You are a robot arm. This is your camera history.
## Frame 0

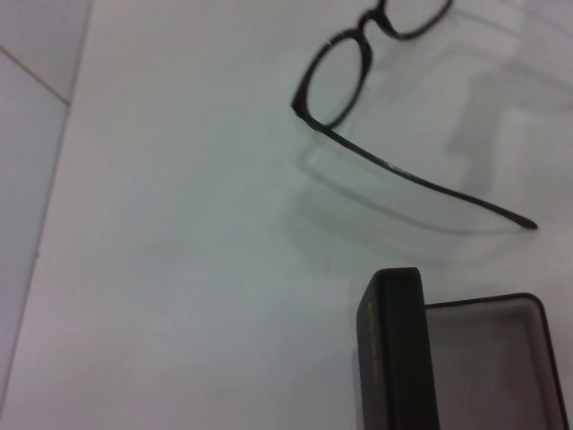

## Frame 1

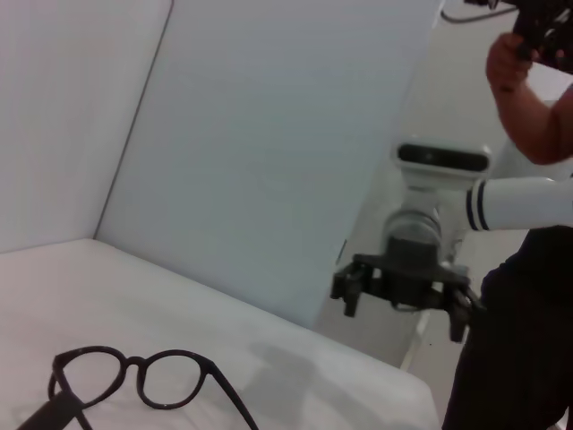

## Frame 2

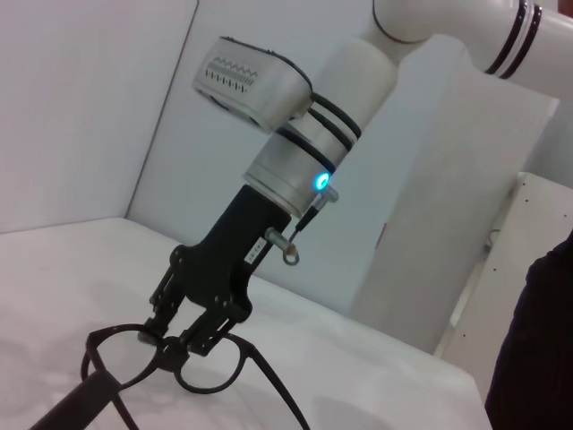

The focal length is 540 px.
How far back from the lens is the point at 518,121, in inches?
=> 73.5 inches.
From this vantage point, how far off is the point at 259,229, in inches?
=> 16.3 inches.
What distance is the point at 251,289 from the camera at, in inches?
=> 31.1 inches.
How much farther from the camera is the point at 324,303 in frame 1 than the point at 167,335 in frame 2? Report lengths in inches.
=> 13.6 inches.
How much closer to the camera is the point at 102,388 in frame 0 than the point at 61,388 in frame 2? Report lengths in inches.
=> 2.1 inches.
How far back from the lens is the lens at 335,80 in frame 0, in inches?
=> 14.8 inches.
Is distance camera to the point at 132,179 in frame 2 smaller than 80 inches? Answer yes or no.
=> Yes.
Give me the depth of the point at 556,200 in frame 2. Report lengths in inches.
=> 70.6 inches.
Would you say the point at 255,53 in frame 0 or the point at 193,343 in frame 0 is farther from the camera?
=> The point at 255,53 in frame 0.
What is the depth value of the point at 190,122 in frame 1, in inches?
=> 34.6 inches.
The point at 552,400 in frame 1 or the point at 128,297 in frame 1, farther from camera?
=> The point at 552,400 in frame 1.
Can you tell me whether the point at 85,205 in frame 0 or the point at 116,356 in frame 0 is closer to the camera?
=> The point at 116,356 in frame 0.
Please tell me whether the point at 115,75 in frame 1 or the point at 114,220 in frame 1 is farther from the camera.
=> The point at 114,220 in frame 1.
